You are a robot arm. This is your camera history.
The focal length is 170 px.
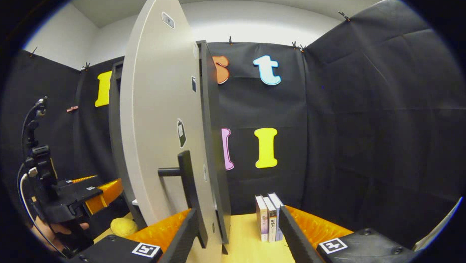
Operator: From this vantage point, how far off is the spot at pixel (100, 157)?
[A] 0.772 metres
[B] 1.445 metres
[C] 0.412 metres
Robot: [A] 0.772 metres
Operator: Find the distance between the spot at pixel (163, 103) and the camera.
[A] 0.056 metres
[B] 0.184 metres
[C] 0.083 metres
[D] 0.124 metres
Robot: [B] 0.184 metres
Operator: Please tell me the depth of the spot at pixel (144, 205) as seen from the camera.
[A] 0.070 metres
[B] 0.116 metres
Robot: [B] 0.116 metres
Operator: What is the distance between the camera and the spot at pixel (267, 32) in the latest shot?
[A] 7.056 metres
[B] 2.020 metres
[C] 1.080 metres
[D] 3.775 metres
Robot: [C] 1.080 metres
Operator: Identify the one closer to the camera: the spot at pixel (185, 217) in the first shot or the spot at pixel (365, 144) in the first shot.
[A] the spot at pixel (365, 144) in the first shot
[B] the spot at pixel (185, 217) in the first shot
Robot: [B] the spot at pixel (185, 217) in the first shot
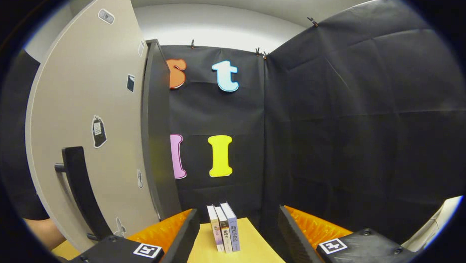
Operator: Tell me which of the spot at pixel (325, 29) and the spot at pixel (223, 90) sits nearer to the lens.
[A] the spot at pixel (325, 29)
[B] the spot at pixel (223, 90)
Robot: [A] the spot at pixel (325, 29)
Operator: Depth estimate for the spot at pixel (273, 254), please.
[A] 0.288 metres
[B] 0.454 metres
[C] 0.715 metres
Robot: [B] 0.454 metres
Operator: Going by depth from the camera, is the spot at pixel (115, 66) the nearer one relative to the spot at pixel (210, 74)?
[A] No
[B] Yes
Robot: [B] Yes
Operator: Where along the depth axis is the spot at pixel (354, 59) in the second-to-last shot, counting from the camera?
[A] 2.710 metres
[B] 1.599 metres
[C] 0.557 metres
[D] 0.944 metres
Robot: [C] 0.557 metres
